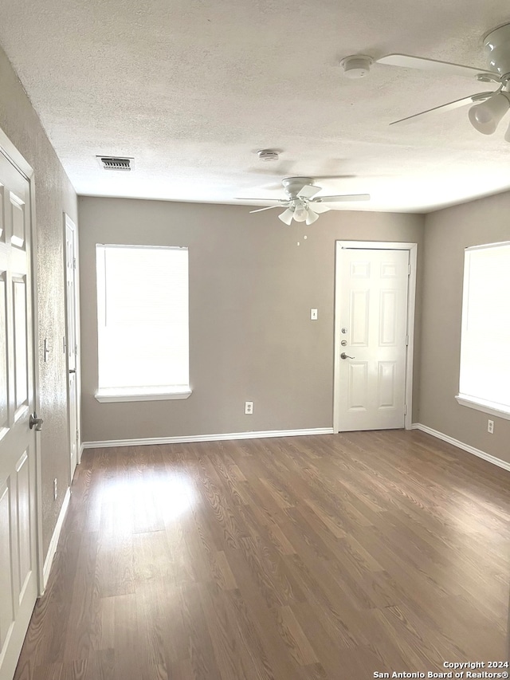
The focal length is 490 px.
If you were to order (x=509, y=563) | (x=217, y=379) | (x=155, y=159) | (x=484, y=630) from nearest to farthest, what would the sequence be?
1. (x=484, y=630)
2. (x=509, y=563)
3. (x=155, y=159)
4. (x=217, y=379)

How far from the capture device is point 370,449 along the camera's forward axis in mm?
4891

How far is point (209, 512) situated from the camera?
339 cm

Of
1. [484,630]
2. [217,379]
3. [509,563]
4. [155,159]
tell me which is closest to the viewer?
[484,630]

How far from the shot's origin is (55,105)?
7.80ft

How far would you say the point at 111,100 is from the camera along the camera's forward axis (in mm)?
2314

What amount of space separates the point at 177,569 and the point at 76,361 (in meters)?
2.27

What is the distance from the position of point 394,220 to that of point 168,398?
3117mm

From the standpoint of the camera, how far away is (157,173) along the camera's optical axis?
369cm

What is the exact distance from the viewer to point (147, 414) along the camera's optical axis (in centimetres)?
490

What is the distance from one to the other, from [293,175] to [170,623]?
10.1 feet

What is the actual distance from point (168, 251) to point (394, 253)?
2487 mm

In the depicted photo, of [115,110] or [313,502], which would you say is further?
[313,502]

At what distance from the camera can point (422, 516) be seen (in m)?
3.37

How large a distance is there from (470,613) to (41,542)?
2107 millimetres

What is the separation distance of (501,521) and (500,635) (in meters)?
1.28

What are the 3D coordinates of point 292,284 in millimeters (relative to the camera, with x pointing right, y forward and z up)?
(403, 5180, 593)

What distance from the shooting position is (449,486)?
155 inches

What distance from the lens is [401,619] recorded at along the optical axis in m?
2.27

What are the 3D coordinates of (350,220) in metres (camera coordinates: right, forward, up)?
(1.03, 5.28, 1.30)

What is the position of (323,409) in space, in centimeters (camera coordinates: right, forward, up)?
(76, 538, -77)

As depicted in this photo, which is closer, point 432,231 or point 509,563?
point 509,563

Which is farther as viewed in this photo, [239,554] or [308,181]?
[308,181]
